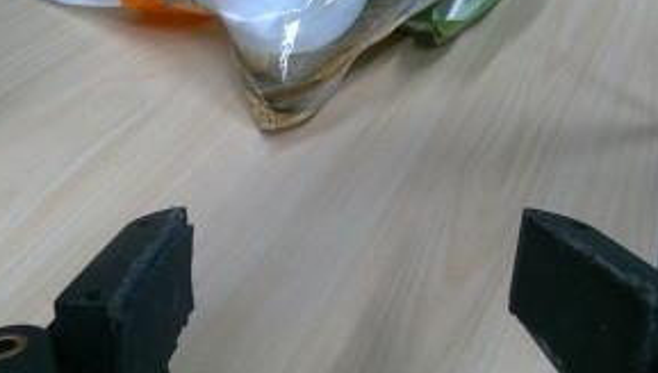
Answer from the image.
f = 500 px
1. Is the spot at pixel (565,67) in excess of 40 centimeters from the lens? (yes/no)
No
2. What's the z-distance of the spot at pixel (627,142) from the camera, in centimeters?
24.7
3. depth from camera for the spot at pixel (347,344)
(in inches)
6.5
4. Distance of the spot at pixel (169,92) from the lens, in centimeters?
24.2
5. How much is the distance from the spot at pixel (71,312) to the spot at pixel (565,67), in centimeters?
28.9
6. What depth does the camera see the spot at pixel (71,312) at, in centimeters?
6.5
